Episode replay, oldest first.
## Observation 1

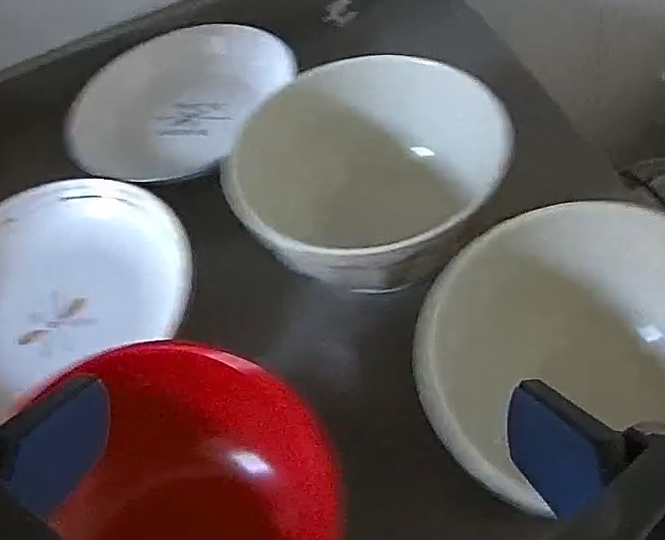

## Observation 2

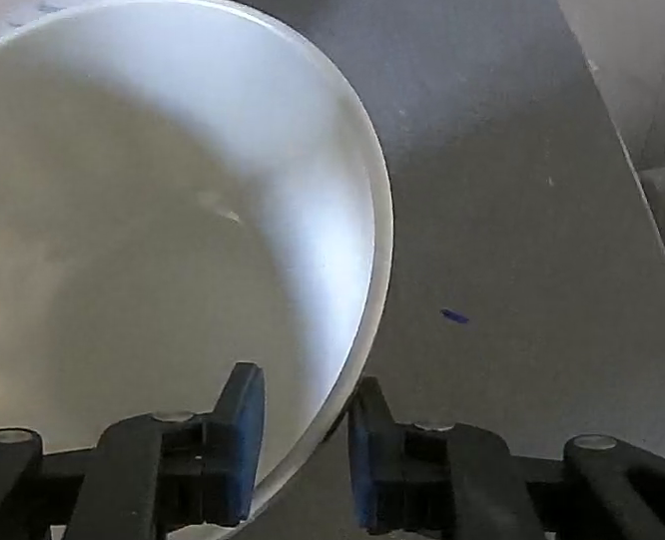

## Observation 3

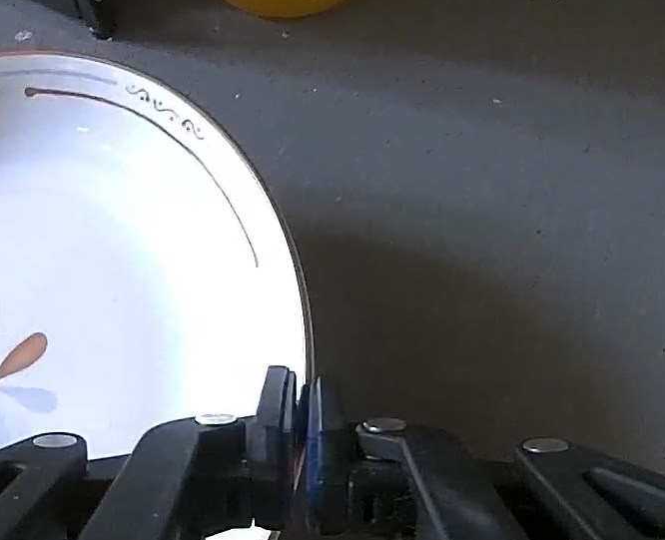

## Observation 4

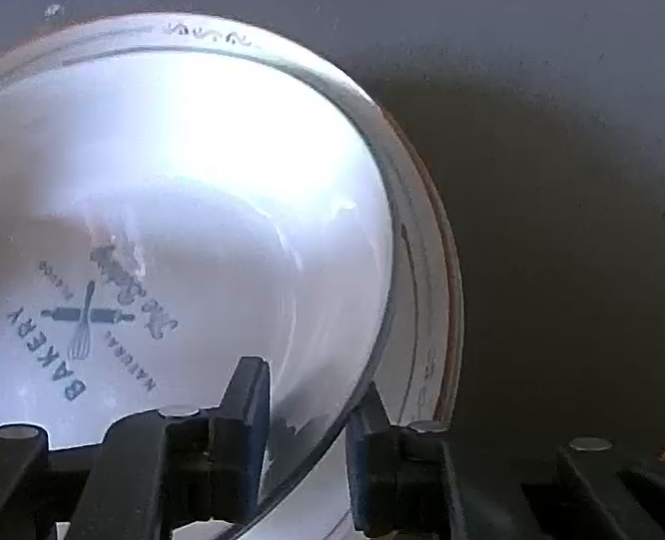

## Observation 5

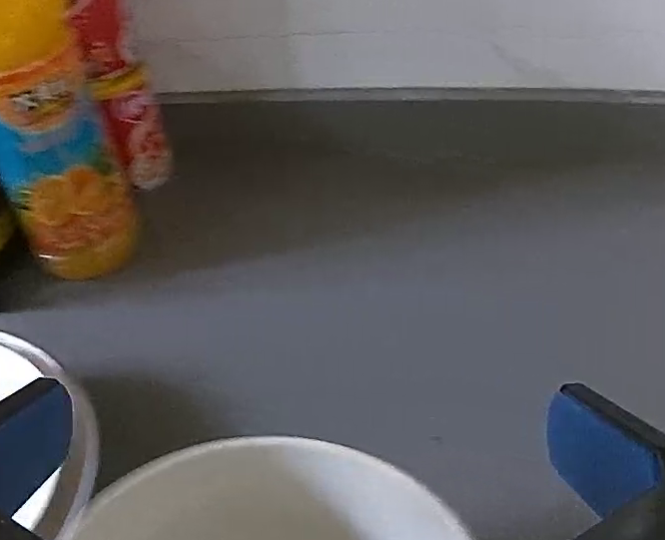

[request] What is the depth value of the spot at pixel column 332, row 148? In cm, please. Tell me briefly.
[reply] Maybe 55.7 cm.
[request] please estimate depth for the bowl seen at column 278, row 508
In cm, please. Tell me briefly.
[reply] Roughly 25.6 cm from the viewpoint.
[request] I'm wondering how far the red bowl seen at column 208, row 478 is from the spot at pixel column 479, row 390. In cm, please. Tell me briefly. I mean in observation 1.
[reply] approx 13.7 cm
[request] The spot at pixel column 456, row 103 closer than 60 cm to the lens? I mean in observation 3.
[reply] yes
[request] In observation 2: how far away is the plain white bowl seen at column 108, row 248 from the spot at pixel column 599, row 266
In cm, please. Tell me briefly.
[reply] I'd say 15.2 cm.
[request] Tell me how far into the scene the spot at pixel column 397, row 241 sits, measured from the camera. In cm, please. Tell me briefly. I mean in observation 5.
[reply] Roughly 47.5 cm from the viewpoint.
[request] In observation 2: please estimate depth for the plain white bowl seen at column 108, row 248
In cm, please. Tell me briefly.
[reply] About 21.0 cm.
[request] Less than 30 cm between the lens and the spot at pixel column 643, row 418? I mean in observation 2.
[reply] yes
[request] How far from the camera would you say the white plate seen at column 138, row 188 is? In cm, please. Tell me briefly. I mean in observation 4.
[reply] Looks like 19.5 cm.
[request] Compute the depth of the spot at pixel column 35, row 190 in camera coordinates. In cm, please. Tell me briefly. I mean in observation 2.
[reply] 20.3 cm, roughly.
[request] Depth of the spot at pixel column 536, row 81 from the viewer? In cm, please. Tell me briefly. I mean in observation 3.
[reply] Maybe 27.2 cm.
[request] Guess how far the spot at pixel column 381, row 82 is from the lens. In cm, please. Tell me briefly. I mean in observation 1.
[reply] I'd estimate 41.5 cm.
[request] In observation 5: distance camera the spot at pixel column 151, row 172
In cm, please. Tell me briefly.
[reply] Somewhere near 55.0 cm.
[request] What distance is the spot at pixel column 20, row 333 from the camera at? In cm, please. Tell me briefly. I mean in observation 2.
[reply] That's 20.1 cm.
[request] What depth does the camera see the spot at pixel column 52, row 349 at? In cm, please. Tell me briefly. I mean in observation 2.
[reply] It's roughly 20.2 cm from the lens.
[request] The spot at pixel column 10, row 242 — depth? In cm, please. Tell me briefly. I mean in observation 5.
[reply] It's about 49.9 cm away.
